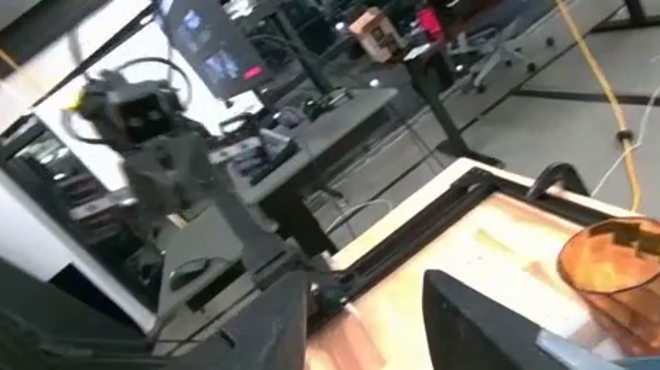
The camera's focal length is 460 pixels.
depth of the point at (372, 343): 64.2 cm
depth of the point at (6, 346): 63.6 cm
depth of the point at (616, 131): 214.0 cm
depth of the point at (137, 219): 41.3 cm
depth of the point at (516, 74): 344.9 cm
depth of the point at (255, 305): 8.2 cm
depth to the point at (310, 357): 70.0 cm
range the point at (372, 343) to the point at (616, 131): 201.3 cm
